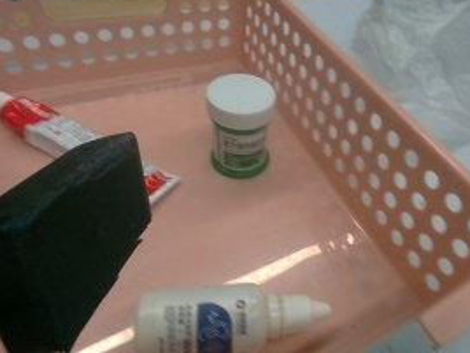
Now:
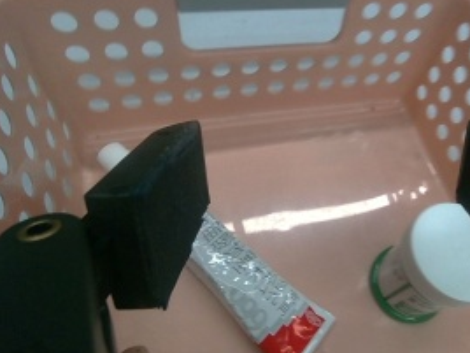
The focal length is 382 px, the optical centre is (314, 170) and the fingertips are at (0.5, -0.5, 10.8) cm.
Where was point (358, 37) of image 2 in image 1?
[182, 7]
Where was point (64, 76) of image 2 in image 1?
out of view
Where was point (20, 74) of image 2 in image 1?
out of view
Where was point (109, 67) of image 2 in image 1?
out of view
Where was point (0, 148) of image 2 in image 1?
out of view
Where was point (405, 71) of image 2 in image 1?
[231, 35]
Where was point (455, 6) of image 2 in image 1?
out of view
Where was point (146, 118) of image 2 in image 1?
[29, 82]
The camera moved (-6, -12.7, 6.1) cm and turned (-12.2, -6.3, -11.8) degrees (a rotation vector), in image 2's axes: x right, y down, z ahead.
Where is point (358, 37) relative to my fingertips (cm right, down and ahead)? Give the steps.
Same point in image 1: (182, 7)
Lens distortion: small
Corrected for the turn = (182, 7) rotated by (12.2, 6.3, 11.8) degrees = (261, -116)
Shift in y = -116 − 37 = -153 px
Pixels from centre = -116 − 170 = -286 px
Depth = (focal length × move down − pixels from centre × move ahead) ÷ shift = (382 × (-12.7) − (-286) × 6.1) ÷ (-153) = (-4851.4 − (-1744.6)) ÷ (-153) = -3106.8 ÷ (-153) = 20.3 cm
Right of the camera = (x − centre x) × depth ÷ focal length = (358 − 314) × 20.3 ÷ 382 = 2.3 cm
Down from the camera = (y − centre y) × depth ÷ focal length = (37 − 170) × 20.3 ÷ 382 = -7.1 cm
From the fingertips = (right, down, depth) − fingertips = (2.3, -7.1, 20.3) − (0.5, -0.5, 10.8) = (1.8, -6.6, 9.5) cm
Between the fingers? no
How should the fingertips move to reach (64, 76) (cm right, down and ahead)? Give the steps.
Same point in image 1: out of view, so can't triangulate
Depth ≈ 16.5 cm
Right of the camera = (x − centre x) × depth ÷ focal length = (64 − 314) × 16.5 ÷ 382 = -10.8 cm
Down from the camera = (y − centre y) × depth ÷ focal length = (76 − 170) × 16.5 ÷ 382 = -4.1 cm
From the fingertips = (right, down, depth) − fingertips = (-10.8, -4.1, 16.5) − (0.5, -0.5, 10.8) = (-11.3, -3.6, 5.7) cm
Between the fingers? no
